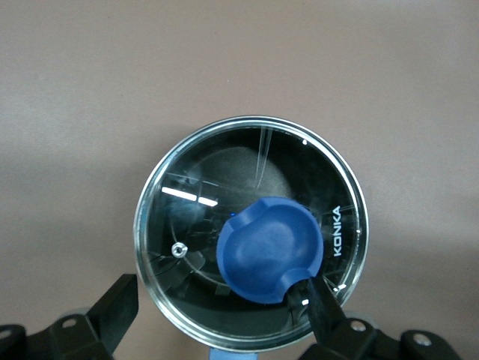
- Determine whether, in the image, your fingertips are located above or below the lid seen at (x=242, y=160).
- Below
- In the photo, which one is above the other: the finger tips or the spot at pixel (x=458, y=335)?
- The finger tips
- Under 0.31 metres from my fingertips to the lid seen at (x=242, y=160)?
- Yes
